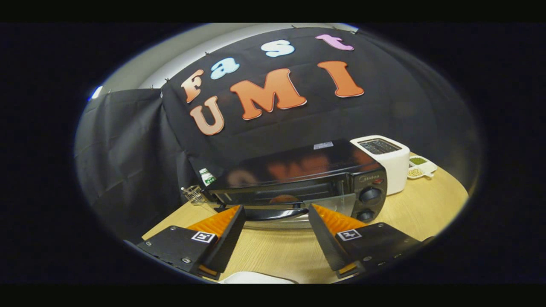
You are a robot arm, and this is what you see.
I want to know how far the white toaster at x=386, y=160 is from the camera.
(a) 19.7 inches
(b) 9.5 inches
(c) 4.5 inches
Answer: b
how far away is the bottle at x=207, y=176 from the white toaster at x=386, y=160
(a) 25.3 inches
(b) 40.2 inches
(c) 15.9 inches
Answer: a
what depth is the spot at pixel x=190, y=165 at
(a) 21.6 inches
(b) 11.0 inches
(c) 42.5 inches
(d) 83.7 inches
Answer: c
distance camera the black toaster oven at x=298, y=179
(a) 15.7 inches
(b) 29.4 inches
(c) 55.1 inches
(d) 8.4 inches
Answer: d
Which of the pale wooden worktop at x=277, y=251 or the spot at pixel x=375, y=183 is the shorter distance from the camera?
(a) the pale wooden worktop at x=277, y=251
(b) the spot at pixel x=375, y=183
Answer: b
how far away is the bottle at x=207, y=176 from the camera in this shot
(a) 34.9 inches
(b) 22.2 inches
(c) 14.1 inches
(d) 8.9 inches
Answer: b
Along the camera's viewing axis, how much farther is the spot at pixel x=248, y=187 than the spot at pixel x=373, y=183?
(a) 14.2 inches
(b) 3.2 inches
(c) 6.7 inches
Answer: b
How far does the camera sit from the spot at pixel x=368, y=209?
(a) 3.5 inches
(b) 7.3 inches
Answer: b
